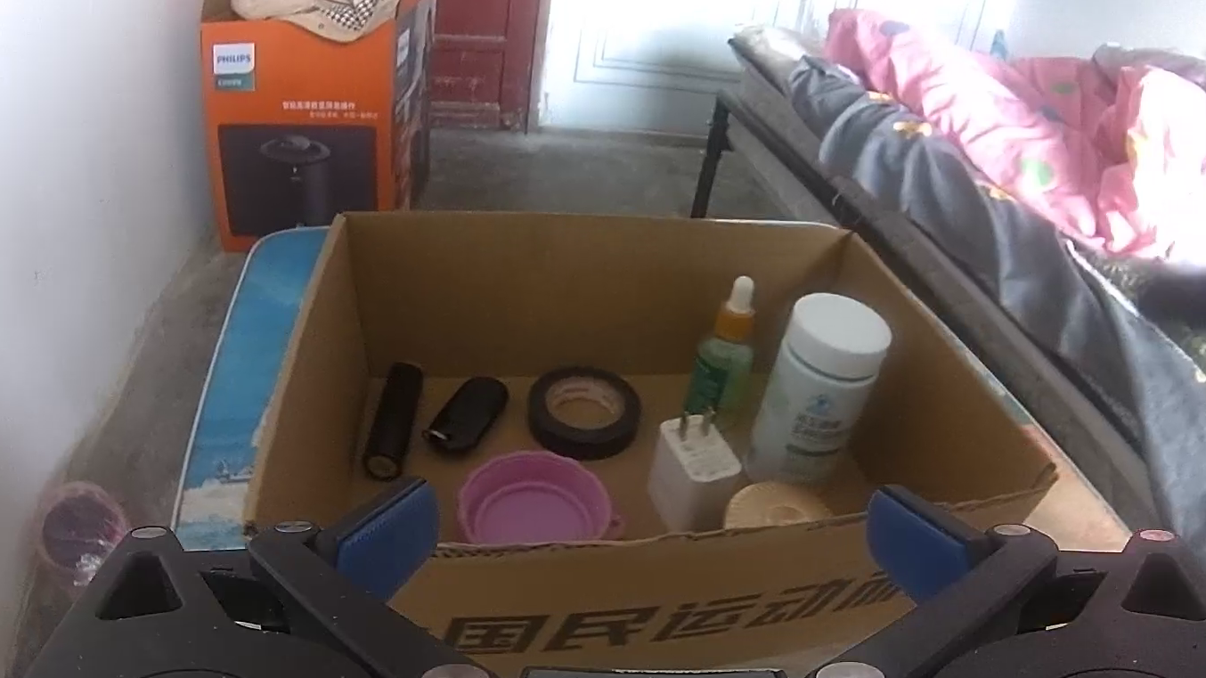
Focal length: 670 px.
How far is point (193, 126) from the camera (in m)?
1.135
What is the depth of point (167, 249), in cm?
107.1
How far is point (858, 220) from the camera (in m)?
0.906
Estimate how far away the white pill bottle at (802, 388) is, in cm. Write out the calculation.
Real span: about 5.0 cm
Edge pixels: (768, 377), (864, 410)
Span in pixels = sqrt((864 - 768)^2 + (410 - 377)^2) = 102 px
Distance from the camera = focal length * real span / span in pixels = 670 * 5.0 / 102 = 32.8 cm
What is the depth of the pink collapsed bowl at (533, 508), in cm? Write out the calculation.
Real span: about 7.1 cm
Edge pixels: (458, 501), (608, 494)
Span in pixels = sqrt((608 - 458)^2 + (501 - 494)^2) = 150 px
Distance from the camera = focal length * real span / span in pixels = 670 * 7.1 / 150 = 31.7 cm
